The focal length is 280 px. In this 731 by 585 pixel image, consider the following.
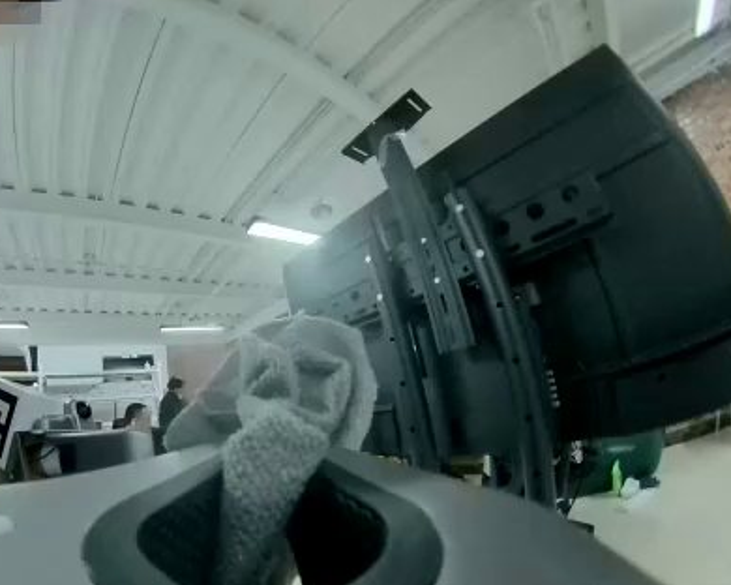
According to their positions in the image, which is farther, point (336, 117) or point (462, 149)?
point (336, 117)

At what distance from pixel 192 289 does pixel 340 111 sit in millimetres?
3082

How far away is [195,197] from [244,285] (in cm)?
216.7

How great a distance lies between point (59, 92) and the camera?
769 mm

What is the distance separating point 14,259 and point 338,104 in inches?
140.66

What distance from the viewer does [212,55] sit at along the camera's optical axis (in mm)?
1119

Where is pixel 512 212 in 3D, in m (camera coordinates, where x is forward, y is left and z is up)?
(0.520, -0.275, 0.143)

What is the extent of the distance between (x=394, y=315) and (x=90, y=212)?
245.3 centimetres

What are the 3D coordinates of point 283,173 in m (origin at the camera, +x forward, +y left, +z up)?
(2.204, 0.639, 1.011)

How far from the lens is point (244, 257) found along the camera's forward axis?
323.9cm

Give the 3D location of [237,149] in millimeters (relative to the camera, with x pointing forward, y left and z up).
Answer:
(1794, 882, 1077)

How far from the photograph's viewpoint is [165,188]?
5.984 ft

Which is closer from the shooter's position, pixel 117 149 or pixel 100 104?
pixel 100 104

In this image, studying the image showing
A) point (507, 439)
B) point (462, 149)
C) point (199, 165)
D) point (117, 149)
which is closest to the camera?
point (507, 439)

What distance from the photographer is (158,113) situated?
4.125ft

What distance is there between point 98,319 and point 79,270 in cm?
160.0

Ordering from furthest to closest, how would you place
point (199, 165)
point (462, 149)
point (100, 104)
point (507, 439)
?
point (199, 165), point (100, 104), point (462, 149), point (507, 439)

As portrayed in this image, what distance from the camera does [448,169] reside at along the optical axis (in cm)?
69.8

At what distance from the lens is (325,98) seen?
168.2 centimetres

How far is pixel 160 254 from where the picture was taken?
257.0 centimetres

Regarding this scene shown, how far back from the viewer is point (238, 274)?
143.53 inches

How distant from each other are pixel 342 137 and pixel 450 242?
6.078ft

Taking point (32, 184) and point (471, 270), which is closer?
point (471, 270)
